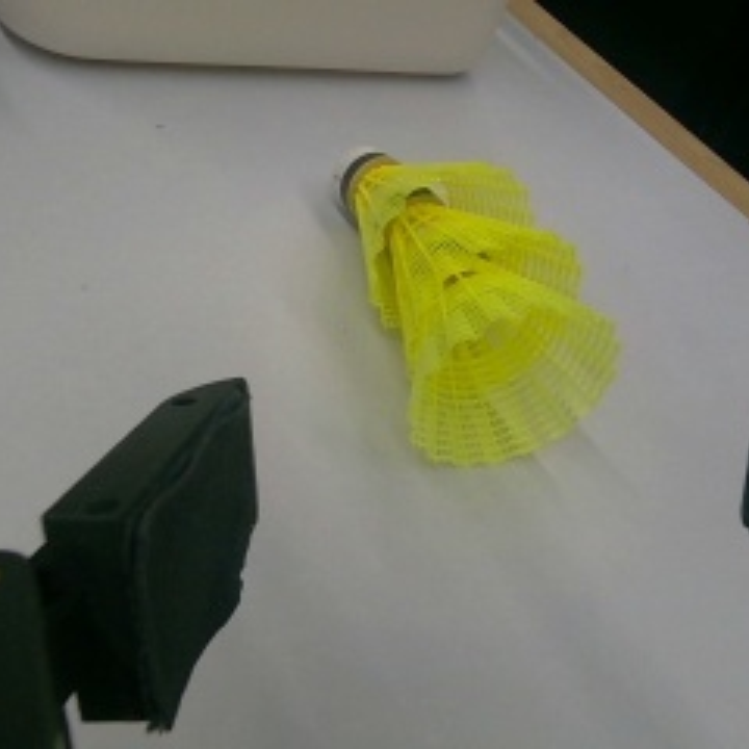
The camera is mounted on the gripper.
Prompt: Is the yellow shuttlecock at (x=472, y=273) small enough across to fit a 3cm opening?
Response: no

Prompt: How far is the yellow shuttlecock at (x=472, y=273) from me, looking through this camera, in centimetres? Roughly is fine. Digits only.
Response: 20

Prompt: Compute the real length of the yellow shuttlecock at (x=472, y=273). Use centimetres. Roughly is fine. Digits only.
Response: 10

